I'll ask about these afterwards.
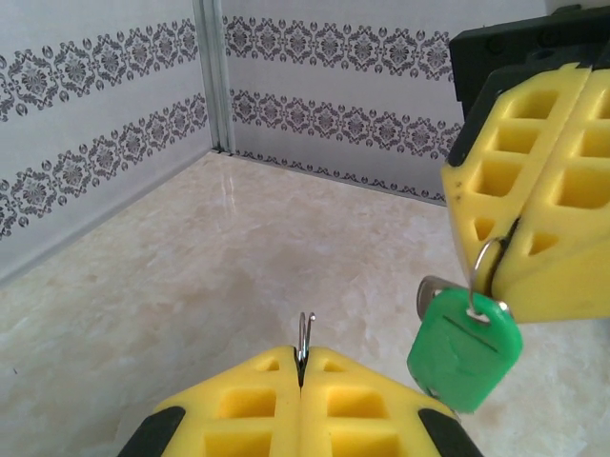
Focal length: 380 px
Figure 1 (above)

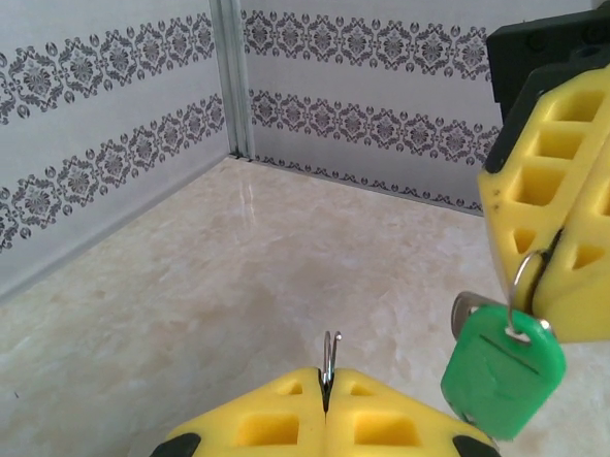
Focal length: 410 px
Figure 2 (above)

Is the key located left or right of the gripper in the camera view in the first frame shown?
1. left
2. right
2.
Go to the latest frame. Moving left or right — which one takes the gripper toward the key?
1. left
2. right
2.
